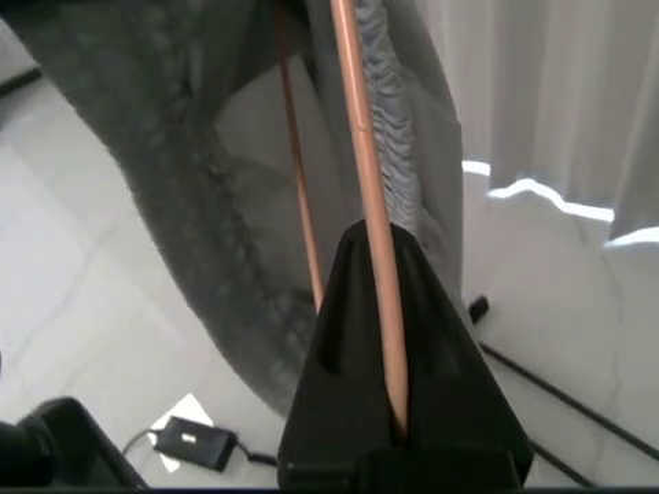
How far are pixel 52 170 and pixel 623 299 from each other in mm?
2612

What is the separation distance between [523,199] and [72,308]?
5.403ft

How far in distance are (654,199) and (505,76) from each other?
1.731ft

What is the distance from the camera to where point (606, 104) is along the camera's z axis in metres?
1.111

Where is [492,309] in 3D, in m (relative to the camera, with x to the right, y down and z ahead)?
(0.459, 0.175, 1.240)

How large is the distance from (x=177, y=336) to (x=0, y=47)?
2883 millimetres

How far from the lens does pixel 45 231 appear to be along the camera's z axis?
200.8 centimetres

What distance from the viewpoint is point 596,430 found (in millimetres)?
970

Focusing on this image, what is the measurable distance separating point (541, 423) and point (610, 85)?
32.94 inches

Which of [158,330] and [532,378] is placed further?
[158,330]

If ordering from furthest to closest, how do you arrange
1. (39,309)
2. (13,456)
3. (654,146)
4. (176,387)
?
(39,309)
(176,387)
(654,146)
(13,456)

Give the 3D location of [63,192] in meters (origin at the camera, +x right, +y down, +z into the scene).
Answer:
(-1.314, -0.269, 2.191)

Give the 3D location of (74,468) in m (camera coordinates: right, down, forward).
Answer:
(-0.250, 0.218, 0.434)

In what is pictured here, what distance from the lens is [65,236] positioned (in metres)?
1.945

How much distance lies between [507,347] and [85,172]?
2145mm

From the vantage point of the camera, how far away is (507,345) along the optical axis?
115.8cm

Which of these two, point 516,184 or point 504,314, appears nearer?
point 504,314

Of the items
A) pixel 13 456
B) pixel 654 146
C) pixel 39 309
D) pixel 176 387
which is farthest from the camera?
pixel 39 309

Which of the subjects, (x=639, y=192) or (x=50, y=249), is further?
(x=50, y=249)

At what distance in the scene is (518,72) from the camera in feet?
4.004

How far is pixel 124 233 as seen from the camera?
184.6cm

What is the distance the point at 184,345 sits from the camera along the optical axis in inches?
54.82

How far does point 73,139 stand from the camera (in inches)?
99.49
